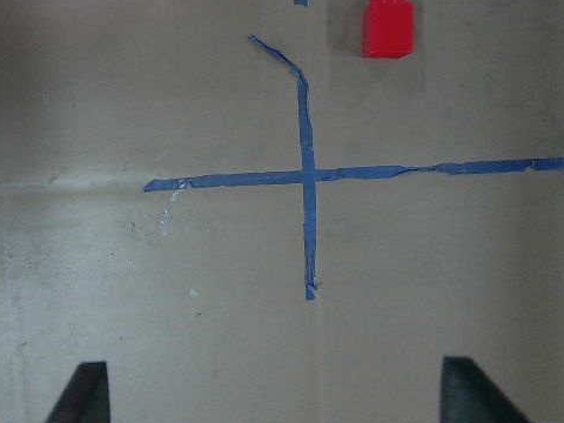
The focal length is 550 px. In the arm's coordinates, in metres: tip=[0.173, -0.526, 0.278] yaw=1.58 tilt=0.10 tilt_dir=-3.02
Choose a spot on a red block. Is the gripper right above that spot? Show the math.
Red block: at (389, 13)
Where the gripper would land: (252, 242)
Gap right in the image ≈ 0.103 m
Gap up in the image ≈ 0.170 m
Image right, in the arm's axes = (cos(yaw), sin(yaw)) = (cos(1.58), sin(1.58)) = (-0.009, 1.000)
Image up, in the arm's axes = (-sin(yaw), cos(yaw)) = (-1.000, -0.009)
Move = gap right × image right + gap up × image up = 0.103 × (-0.009, 1.000) + 0.170 × (-1.000, -0.009) = (-0.171, 0.101) m
New position = tip + move = (0.173, -0.526) + (-0.171, 0.101) = (0.002, -0.425) m
Length of the move = √((-0.171)² + 0.101²) = 0.199 m
Lined up (within 0.02 m)? 0.199 ≥ 0.02, so no
